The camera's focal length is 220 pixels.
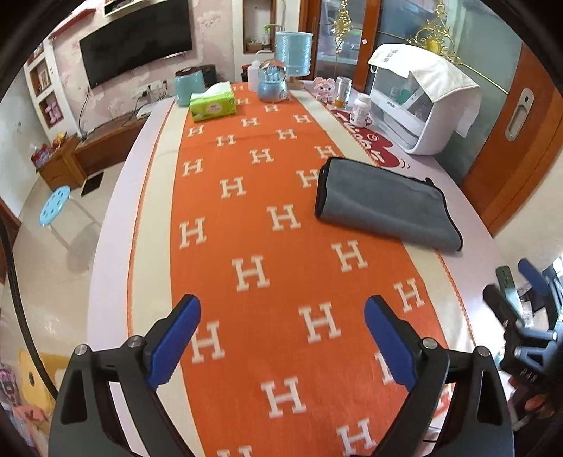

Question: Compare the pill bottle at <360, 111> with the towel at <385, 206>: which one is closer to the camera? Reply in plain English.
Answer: Of the pill bottle at <360, 111> and the towel at <385, 206>, the lower depth value goes to the towel.

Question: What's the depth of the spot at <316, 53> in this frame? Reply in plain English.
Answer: The scene depth at the spot at <316, 53> is 108.9 cm.

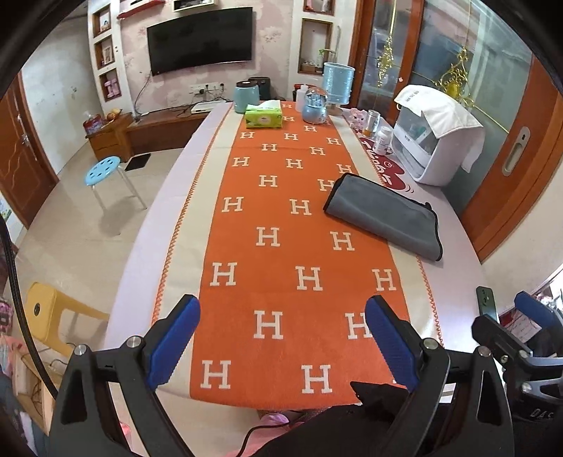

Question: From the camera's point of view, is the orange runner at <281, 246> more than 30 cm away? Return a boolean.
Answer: True

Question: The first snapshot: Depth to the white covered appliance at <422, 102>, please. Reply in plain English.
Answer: The white covered appliance at <422, 102> sits 36.6 cm from the camera.

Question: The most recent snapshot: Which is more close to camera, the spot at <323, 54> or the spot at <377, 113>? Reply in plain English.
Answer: Depth-wise, of the spot at <323, 54> and the spot at <377, 113>, the nearer is the spot at <377, 113>.

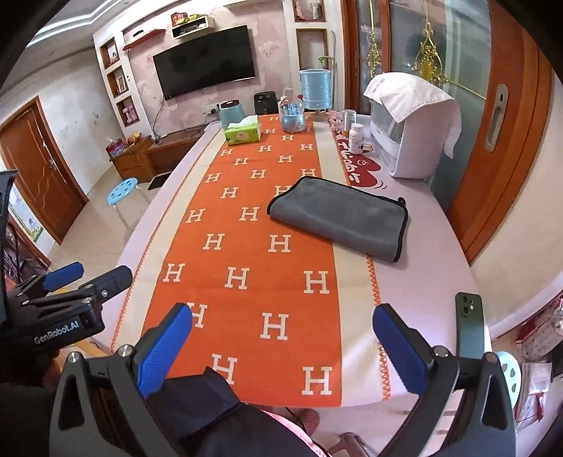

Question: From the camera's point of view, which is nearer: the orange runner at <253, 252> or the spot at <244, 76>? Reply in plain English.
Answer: Comparing the orange runner at <253, 252> with the spot at <244, 76>, the nearer to the camera is the orange runner at <253, 252>.

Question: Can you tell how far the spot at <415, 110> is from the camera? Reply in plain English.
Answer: The image puts the spot at <415, 110> at a depth of 35.1 cm.

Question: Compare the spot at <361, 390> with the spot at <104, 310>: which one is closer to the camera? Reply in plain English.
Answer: Weighing the spot at <361, 390> against the spot at <104, 310> for camera distance, the nearer is the spot at <361, 390>.

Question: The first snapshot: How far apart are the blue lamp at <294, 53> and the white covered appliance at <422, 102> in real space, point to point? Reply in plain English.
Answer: The vector from the blue lamp at <294, 53> to the white covered appliance at <422, 102> has a length of 49.1 cm.

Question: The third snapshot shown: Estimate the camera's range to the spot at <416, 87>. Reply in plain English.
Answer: The camera is separated from the spot at <416, 87> by 33.6 cm.

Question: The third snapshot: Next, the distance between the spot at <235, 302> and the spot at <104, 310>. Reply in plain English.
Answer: The distance separating the spot at <235, 302> and the spot at <104, 310> is roughly 35.0 cm.

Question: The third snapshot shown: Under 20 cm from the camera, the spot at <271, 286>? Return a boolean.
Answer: False

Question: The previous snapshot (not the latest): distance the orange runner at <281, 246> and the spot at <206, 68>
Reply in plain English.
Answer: Taking depth into account, the orange runner at <281, 246> and the spot at <206, 68> are 228.8 cm apart.

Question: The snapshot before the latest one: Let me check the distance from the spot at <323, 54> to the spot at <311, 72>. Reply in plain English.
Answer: The estimated distance from the spot at <311, 72> to the spot at <323, 54> is 25.8 cm.

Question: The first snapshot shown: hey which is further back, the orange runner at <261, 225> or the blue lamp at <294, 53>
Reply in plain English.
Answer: Between the orange runner at <261, 225> and the blue lamp at <294, 53>, the greater distance from the camera belongs to the blue lamp.

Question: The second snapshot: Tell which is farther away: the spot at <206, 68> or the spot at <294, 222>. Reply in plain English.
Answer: From the camera's viewpoint, the farther of the spot at <206, 68> and the spot at <294, 222> is the spot at <206, 68>.

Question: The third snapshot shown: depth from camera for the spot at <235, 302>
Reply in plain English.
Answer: The distance between the camera and the spot at <235, 302> comes out to 36.9 cm.

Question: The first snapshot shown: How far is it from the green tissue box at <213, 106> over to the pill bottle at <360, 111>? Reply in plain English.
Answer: In the real scene, the green tissue box at <213, 106> and the pill bottle at <360, 111> are separated by 42.1 cm, point to point.

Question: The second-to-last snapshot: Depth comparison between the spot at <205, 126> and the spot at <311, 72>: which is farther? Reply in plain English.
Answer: Seen from the camera, of the spot at <205, 126> and the spot at <311, 72> the further one is the spot at <311, 72>.

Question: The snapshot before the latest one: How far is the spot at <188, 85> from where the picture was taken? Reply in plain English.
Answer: From the lens, the spot at <188, 85> is about 175.9 cm away.

